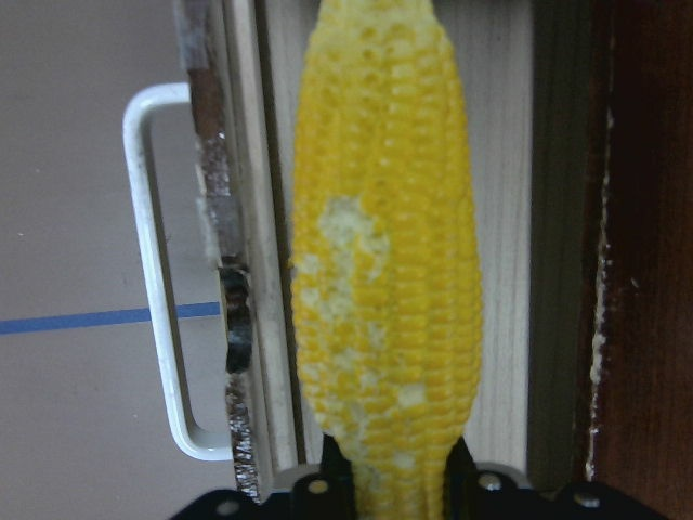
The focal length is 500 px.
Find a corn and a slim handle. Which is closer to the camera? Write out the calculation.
Corn: at (386, 286), depth ≈ 11.2 cm
Slim handle: at (206, 444), depth ≈ 23.0 cm
Comparison: 11.2 < 23.0
Answer: corn
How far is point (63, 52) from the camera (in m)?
0.316
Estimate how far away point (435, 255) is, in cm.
11.5
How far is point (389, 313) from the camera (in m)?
0.113
